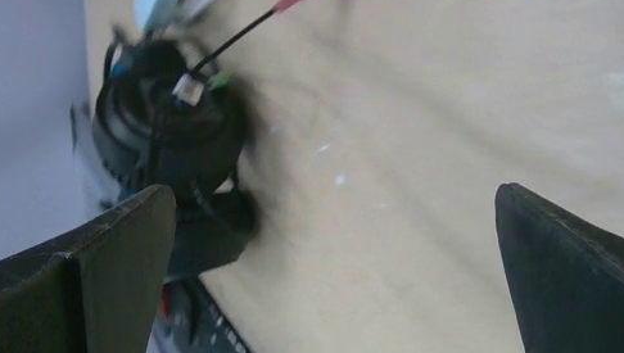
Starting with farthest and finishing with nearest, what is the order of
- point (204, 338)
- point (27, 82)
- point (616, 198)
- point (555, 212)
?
1. point (27, 82)
2. point (204, 338)
3. point (616, 198)
4. point (555, 212)

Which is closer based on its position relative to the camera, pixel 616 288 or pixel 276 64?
pixel 616 288

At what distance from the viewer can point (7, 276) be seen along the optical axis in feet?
0.29

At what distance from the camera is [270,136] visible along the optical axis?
0.39 meters

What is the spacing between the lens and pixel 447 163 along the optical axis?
26.3 cm

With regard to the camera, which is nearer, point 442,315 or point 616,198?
point 616,198

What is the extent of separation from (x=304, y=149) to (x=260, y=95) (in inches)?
2.30

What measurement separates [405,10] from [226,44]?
156 millimetres

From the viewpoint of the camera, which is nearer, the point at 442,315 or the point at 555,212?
the point at 555,212

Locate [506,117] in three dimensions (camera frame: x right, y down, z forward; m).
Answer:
(0.082, -0.025, 0.230)

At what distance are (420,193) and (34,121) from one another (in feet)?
2.19

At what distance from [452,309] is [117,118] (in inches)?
9.00

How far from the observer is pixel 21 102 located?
75.4 centimetres

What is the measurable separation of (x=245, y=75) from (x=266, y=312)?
19.6 centimetres

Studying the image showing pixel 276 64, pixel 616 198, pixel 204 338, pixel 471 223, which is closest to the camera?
pixel 616 198

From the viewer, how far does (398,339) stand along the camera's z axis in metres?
0.33

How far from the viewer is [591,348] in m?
0.09

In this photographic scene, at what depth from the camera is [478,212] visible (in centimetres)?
25.6

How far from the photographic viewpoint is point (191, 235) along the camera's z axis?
0.38 meters

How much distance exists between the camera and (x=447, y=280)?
0.28 m

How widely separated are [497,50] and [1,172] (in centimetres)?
76.7

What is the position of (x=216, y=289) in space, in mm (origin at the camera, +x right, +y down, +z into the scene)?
(-90, 106, 544)

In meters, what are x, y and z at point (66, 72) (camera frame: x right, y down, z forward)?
(-0.335, -0.142, 0.767)
